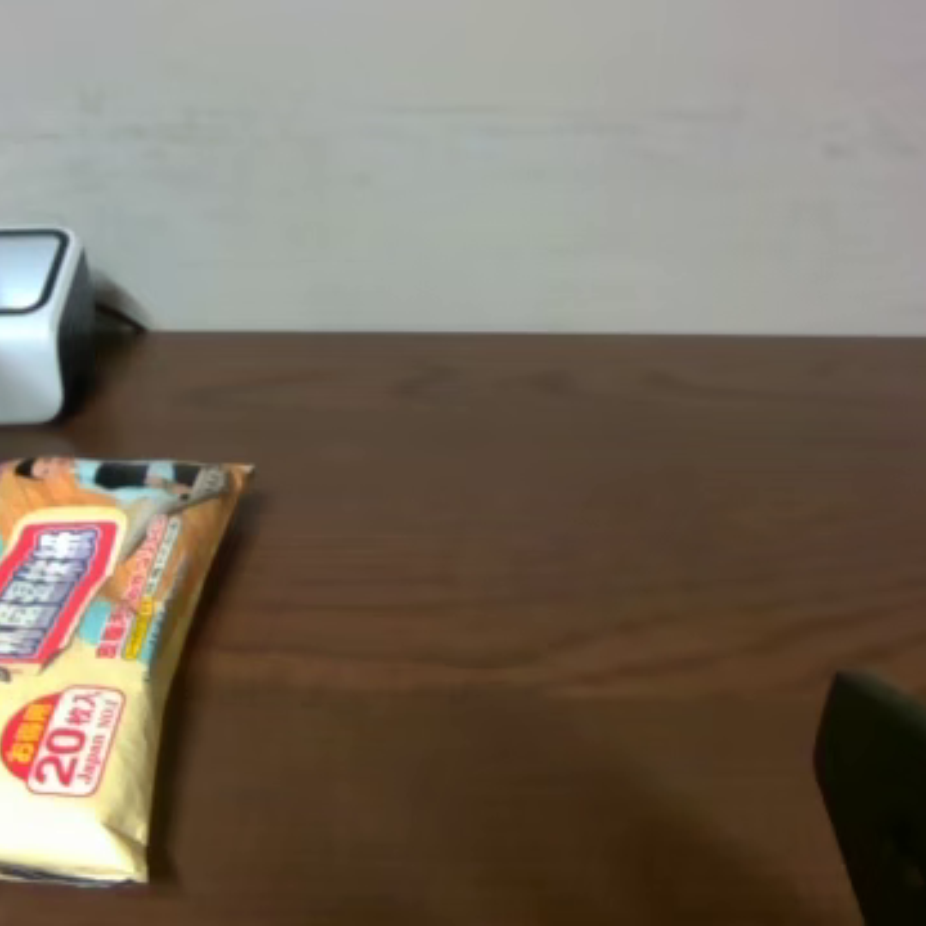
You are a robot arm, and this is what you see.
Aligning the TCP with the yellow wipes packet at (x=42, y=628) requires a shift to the left.
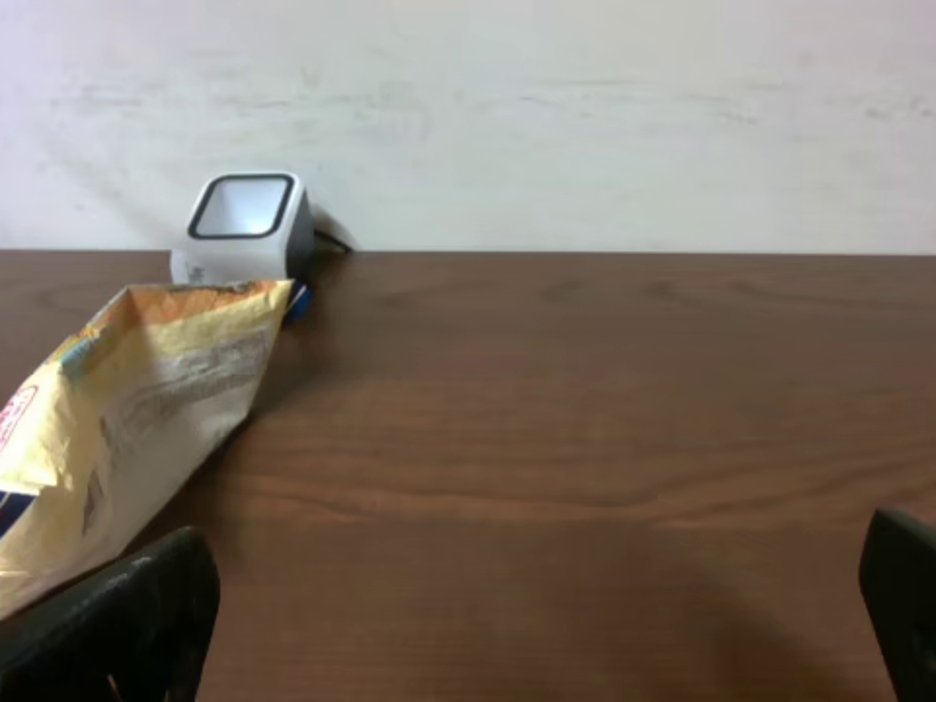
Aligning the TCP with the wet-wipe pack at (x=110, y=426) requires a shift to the left.
